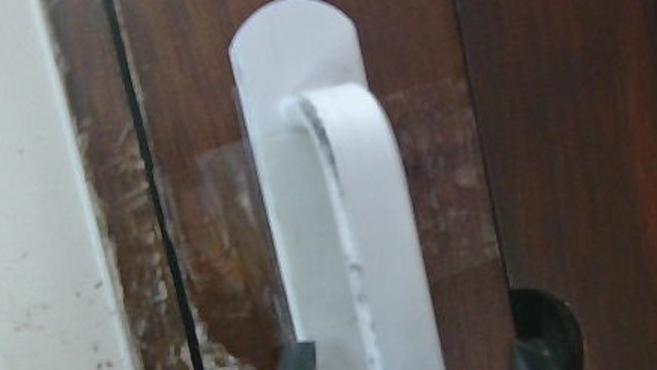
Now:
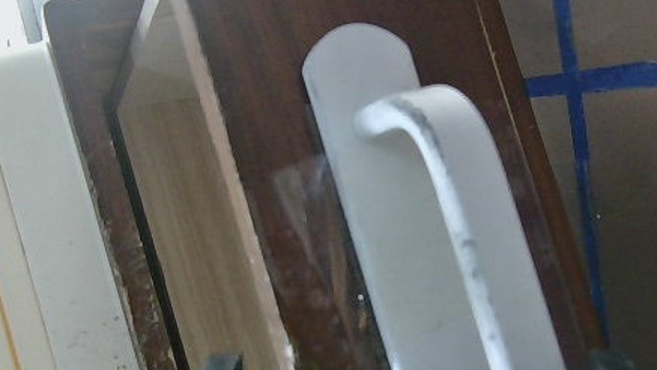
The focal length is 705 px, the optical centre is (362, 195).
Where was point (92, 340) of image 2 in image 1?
[56, 320]
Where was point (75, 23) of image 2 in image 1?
out of view
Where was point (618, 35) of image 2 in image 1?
out of view
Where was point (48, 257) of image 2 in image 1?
out of view
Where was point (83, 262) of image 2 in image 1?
[43, 189]
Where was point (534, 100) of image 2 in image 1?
out of view
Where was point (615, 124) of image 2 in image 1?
out of view
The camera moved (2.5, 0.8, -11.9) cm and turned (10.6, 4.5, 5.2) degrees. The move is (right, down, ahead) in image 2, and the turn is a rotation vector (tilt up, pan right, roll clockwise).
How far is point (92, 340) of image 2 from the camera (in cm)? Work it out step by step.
Same point in image 1: (56, 320)
Lens distortion: small
Without the rotation = (56, 320) rotated by (-10.6, -4.5, -5.2) degrees = (-12, 502)
Shift in y = 502 - 340 = 162 px
Pixels from centre = 502 - 195 = 307 px
Depth = (focal length × move down - pixels from centre × move ahead) / shift = (705 × 0.8 - 307 × (-11.9)) / 162 = (564 - (-3653.3)) / 162 = 4217.3 / 162 = 26.0 cm
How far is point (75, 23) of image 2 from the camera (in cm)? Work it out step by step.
Same point in image 1: out of view, so can't triangulate
Depth ≈ 27.1 cm
